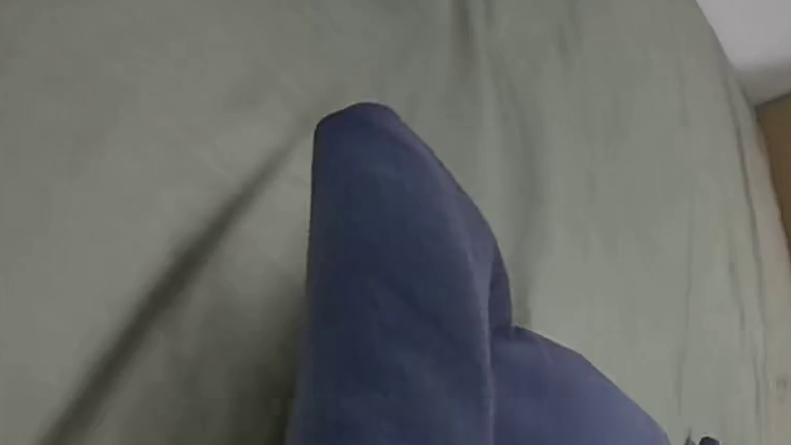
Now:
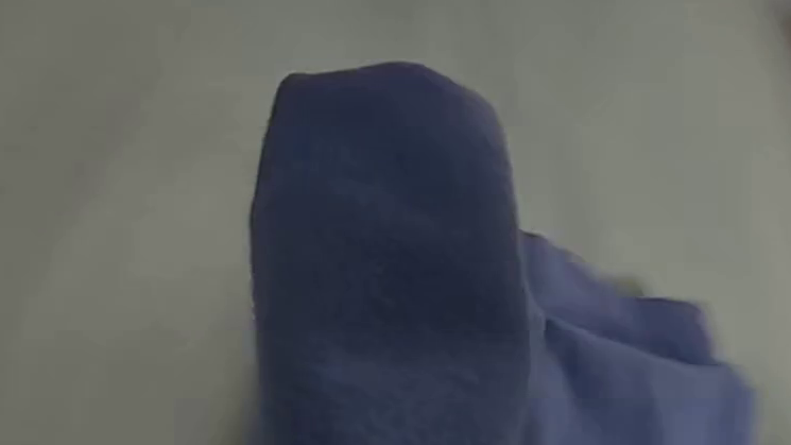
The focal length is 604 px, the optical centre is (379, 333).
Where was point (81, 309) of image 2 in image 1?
[42, 21]
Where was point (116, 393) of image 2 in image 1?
[50, 92]
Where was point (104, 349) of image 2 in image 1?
[51, 56]
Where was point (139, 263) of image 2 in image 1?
[105, 7]
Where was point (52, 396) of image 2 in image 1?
out of view
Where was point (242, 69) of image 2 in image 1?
out of view
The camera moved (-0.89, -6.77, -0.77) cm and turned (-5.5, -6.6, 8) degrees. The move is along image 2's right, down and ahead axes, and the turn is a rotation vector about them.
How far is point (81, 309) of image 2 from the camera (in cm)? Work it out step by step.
In image 1: (42, 21)
Lens distortion: too large to triangulate
Depth ≈ 12.4 cm
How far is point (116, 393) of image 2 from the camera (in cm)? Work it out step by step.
In image 1: (50, 92)
Lens distortion: too large to triangulate
Depth ≈ 12.5 cm
